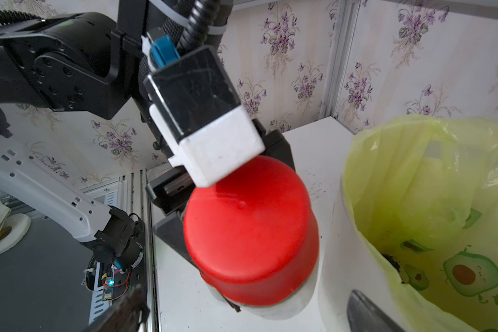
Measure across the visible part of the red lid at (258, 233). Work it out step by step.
Real size ≈ 5.6 cm
Edges: (197, 265), (310, 207)
Size in the image = √((310 - 197)² + (265 - 207)²) = 127 px
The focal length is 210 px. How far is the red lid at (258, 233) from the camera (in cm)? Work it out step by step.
Depth = focal length · real size / size in the image = 210 · 5.6 / 127 = 9.3 cm
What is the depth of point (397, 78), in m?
0.576
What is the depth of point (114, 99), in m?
0.175
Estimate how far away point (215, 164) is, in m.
0.087
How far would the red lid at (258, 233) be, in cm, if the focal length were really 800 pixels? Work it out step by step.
Depth = focal length · real size / size in the image = 800 · 5.6 / 127 = 35.3 cm
